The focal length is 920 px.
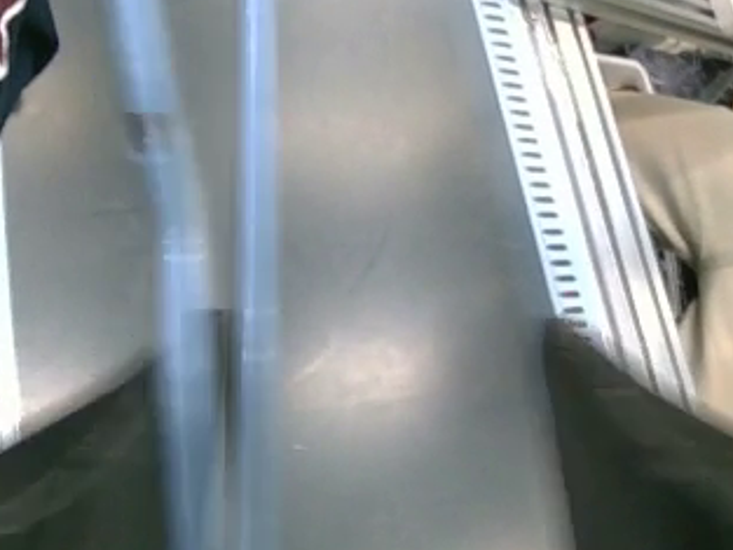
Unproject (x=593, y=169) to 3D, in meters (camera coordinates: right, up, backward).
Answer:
(0.168, 0.078, -0.665)

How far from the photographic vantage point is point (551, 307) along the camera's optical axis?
23.18 inches

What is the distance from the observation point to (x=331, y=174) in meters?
0.52

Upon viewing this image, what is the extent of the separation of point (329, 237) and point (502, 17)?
0.26 meters

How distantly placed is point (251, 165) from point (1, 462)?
41.2 cm

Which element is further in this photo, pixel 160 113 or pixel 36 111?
pixel 160 113

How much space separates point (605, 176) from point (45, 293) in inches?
16.61

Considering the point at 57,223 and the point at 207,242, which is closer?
the point at 57,223

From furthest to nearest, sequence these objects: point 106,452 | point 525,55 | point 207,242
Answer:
point 525,55 → point 207,242 → point 106,452

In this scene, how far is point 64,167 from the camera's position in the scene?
427 millimetres

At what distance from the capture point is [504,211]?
0.59 m

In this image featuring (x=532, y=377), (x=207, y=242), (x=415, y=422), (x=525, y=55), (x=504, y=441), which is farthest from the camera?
(x=525, y=55)

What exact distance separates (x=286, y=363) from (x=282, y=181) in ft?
0.33

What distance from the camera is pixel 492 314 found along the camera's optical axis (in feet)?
1.83

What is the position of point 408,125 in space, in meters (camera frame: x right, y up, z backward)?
(0.026, 0.094, -0.566)

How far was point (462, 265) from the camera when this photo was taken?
556 millimetres

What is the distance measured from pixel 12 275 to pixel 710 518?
37.9 centimetres

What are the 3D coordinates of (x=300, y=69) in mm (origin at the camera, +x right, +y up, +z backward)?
(-38, 121, -529)

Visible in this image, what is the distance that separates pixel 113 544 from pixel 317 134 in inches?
18.02

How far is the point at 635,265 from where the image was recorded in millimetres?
659

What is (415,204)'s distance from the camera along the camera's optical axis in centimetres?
54.8

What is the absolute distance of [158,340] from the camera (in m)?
0.43

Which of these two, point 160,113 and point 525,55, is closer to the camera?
point 160,113
